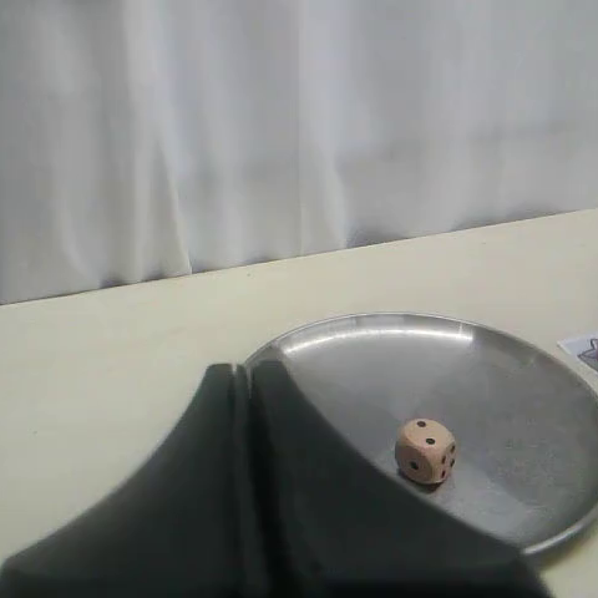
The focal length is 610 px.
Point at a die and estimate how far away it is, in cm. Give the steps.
Location: (425, 451)
Edges: (417, 483), (433, 420)
Size in pixels = sqrt((433 - 417)^2 + (483 - 420)^2) = 65 px
Physical size: about 3.9 cm
Depth = focal length * physical size / size in pixels = 610 * 3.9 / 65 = 36.6 cm
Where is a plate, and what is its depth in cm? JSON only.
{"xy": [546, 530], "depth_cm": 33.7}
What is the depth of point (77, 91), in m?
0.592
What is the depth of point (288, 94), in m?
0.637
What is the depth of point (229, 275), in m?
0.686
